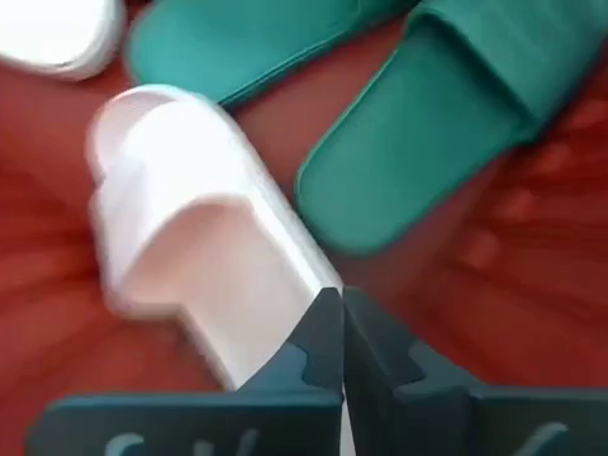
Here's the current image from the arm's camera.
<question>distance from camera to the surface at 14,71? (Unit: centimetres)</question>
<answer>Roughly 26.2 cm.</answer>
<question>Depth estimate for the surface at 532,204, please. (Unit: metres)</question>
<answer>I'd estimate 0.212 m.</answer>
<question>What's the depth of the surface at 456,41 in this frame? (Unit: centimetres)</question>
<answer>The camera is 24.2 cm from the surface at 456,41.</answer>
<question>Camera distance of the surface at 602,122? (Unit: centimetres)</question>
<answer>That's 20.2 cm.</answer>
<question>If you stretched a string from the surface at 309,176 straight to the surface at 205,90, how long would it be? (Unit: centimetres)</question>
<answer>Estimated: 8.0 cm.</answer>
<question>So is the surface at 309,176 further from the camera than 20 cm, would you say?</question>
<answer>Yep</answer>
